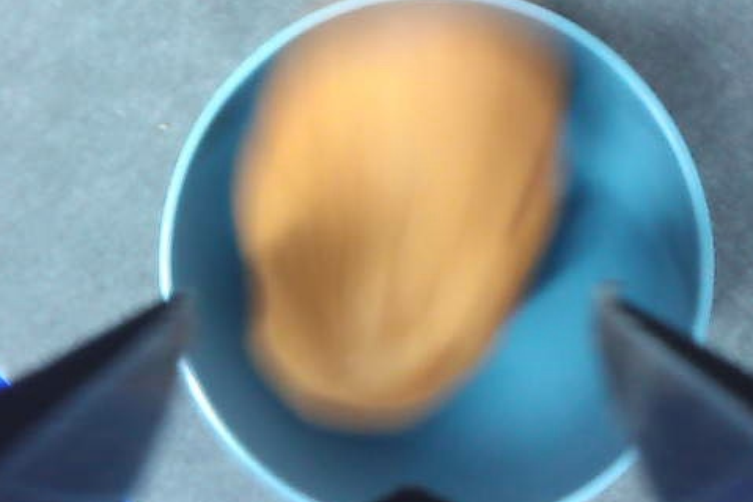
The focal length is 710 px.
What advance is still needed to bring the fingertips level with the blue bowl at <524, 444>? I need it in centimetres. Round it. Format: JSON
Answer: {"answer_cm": 2}
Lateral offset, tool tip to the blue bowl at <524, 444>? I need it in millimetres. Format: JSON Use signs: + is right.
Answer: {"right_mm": 29}
